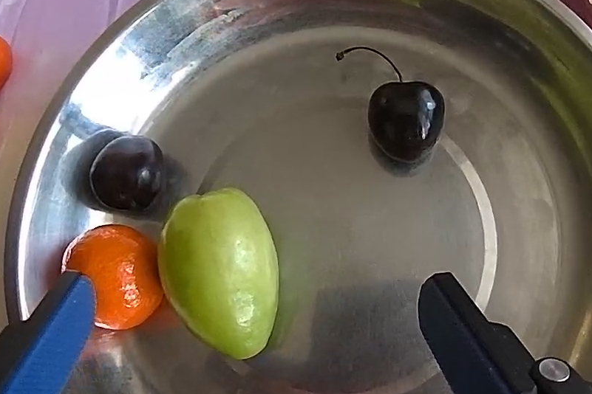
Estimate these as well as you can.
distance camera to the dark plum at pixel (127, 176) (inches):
6.3
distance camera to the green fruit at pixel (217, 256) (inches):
5.0
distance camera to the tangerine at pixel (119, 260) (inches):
5.6
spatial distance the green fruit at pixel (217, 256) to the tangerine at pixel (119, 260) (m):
0.037
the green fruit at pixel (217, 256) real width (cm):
3.5
